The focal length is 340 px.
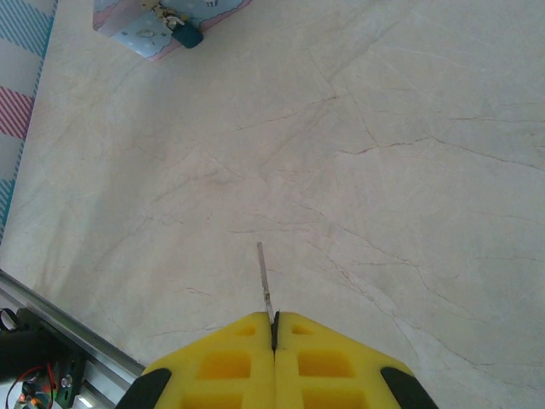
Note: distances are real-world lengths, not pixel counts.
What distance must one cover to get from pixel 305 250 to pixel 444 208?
10.4 centimetres

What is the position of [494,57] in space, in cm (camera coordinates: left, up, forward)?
(-14.3, 9.4, 21.0)

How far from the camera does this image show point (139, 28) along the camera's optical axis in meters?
0.366

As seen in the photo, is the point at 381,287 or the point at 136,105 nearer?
the point at 381,287

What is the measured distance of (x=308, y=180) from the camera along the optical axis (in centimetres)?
27.1

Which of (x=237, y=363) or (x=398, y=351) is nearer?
(x=237, y=363)

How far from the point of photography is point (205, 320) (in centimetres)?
30.9

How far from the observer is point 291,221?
274 mm

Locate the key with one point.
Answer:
(265, 277)

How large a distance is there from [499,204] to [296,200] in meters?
0.138

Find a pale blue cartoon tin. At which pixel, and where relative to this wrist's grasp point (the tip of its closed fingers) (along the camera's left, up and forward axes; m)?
(140,32), offset (0.144, 0.229, 0.279)

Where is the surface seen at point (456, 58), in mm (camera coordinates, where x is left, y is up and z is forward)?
(-126, 99, 222)

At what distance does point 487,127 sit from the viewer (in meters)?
0.206

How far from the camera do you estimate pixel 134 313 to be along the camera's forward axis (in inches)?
14.52

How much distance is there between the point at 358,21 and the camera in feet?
0.879

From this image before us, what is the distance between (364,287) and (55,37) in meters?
0.717

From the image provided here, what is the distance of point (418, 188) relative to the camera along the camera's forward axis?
0.223 m

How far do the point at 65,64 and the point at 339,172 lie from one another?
570 millimetres

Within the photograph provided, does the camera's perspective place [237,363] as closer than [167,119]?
Yes

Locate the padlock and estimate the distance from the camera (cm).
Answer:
(187,35), 36.6 cm
